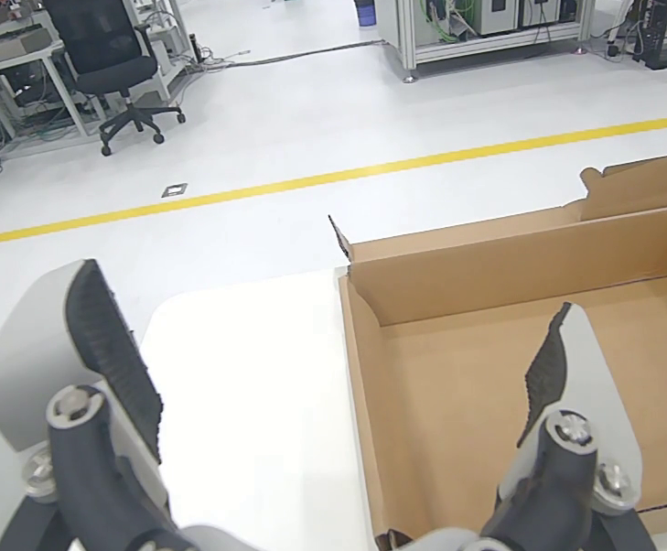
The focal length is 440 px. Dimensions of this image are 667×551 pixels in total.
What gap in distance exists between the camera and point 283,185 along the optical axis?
7.115ft

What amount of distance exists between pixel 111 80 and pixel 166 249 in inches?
60.50

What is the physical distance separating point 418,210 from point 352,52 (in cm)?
247.7

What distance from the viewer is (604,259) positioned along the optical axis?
38.8 centimetres

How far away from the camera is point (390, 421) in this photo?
0.945ft

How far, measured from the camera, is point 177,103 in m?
3.44

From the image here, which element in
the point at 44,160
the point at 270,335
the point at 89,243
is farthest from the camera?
the point at 44,160

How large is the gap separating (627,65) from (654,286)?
9.788 ft

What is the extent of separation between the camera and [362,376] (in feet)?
0.94

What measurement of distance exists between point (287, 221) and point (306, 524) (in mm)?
1679

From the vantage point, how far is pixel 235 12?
5.38 m

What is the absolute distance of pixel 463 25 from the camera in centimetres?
293.0

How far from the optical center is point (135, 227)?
2.10 m

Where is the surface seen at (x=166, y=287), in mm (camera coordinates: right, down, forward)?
(-657, 49, 1710)

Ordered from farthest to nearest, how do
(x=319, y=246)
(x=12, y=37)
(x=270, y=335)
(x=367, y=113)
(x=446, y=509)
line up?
(x=12, y=37), (x=367, y=113), (x=319, y=246), (x=270, y=335), (x=446, y=509)

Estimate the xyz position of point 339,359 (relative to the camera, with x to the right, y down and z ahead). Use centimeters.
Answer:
(0.6, 7.7, 40.3)

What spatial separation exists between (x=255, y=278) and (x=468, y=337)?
4.391 ft

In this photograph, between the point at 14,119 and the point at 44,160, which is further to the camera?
the point at 14,119

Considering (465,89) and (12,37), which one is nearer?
(465,89)

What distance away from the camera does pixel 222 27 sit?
4944 mm

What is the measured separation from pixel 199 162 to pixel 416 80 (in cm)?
152.9

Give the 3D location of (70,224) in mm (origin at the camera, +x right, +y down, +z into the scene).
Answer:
(-1374, -266, 2239)

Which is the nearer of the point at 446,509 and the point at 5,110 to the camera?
the point at 446,509
